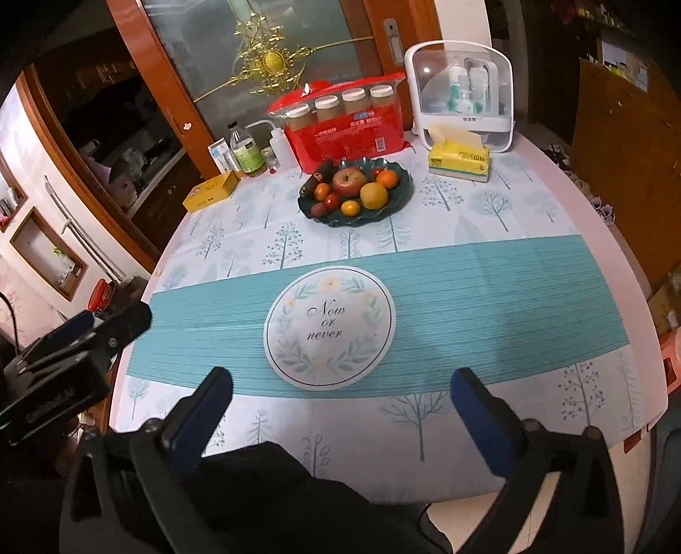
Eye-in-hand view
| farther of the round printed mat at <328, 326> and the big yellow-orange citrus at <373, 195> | the big yellow-orange citrus |
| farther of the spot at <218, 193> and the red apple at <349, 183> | the spot at <218, 193> |
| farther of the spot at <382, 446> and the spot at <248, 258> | the spot at <248, 258> |
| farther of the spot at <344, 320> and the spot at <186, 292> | the spot at <186, 292> |
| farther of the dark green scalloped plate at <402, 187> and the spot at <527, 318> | the dark green scalloped plate at <402, 187> |
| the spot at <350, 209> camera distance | 0.47 meters |
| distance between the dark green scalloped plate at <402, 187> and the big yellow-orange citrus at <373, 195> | 0.08 meters |
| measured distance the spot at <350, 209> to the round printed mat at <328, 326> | 0.23 meters |
